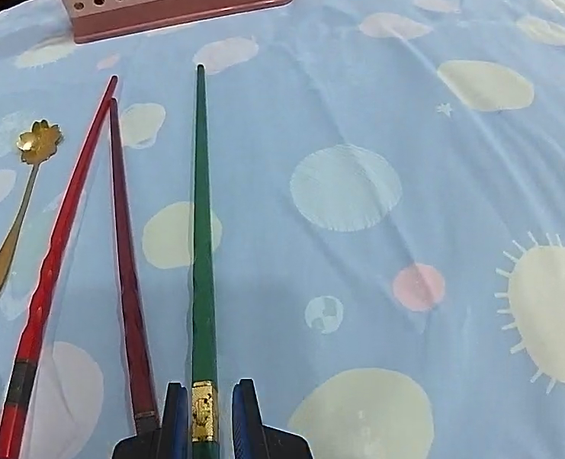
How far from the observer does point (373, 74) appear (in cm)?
24.8

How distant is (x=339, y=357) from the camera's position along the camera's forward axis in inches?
5.79

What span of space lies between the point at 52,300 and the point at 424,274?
5.67 inches

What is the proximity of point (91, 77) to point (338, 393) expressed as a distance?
266mm

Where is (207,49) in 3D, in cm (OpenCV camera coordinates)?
(-4.6, -12.0, 29.4)

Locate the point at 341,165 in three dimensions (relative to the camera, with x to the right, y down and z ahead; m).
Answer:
(0.026, -0.028, 0.203)

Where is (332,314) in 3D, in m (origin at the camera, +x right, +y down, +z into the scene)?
(0.017, 0.028, 0.157)

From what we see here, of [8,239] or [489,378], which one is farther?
[8,239]

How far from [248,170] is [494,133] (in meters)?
0.12

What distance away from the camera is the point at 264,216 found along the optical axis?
18.9 cm

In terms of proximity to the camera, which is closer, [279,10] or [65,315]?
[65,315]

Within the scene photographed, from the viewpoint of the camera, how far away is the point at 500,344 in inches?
5.59

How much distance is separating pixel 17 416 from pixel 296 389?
0.323 ft

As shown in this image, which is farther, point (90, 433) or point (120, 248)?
point (120, 248)

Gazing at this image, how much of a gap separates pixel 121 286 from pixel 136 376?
1.63 inches

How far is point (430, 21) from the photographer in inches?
11.56

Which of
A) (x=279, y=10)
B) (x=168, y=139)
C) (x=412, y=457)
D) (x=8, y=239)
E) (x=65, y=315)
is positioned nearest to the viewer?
(x=412, y=457)

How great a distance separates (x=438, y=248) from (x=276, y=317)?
66 millimetres

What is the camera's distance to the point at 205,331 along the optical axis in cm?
15.5

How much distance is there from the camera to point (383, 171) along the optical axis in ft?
0.65

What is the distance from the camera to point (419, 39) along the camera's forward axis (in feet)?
0.90

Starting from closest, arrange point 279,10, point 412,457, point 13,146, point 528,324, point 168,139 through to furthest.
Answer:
point 412,457 → point 528,324 → point 168,139 → point 13,146 → point 279,10

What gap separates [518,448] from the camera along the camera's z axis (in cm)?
11.9
